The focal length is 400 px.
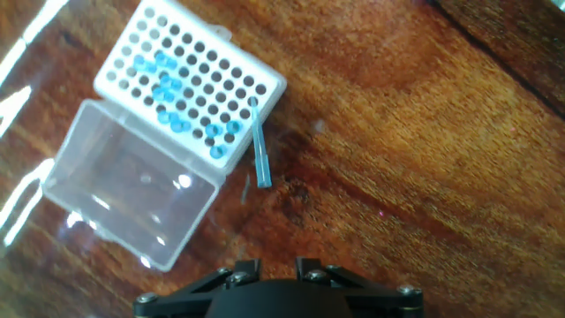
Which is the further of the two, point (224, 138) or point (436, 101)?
point (436, 101)

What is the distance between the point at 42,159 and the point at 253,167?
0.603ft

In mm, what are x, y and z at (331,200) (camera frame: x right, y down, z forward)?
(38, 37, 330)

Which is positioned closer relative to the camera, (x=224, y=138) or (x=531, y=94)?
(x=224, y=138)

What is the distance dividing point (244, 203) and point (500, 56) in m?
0.235

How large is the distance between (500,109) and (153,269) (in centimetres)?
31.8

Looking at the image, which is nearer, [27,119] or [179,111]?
[179,111]

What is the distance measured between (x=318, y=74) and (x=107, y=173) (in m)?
0.196

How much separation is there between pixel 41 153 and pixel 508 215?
0.395m

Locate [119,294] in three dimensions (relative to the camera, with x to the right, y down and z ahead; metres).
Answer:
(-0.148, 0.124, 0.357)

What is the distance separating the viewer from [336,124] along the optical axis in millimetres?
324

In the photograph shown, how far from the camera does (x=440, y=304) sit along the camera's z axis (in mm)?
342

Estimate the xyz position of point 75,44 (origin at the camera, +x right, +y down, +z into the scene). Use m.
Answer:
(-0.175, -0.092, 0.335)

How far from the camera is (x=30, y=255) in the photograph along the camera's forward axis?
35.7 cm

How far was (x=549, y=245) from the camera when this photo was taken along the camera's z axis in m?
0.329

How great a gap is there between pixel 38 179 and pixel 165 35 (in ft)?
0.593

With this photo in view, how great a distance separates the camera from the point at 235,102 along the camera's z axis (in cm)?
28.4

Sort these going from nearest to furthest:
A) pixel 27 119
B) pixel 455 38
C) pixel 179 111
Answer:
pixel 179 111
pixel 455 38
pixel 27 119

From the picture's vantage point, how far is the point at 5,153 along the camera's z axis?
347 millimetres

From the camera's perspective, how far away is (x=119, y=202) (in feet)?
1.130

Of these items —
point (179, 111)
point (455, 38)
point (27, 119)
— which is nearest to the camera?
point (179, 111)

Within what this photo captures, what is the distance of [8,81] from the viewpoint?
341 millimetres

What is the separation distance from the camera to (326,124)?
324 millimetres
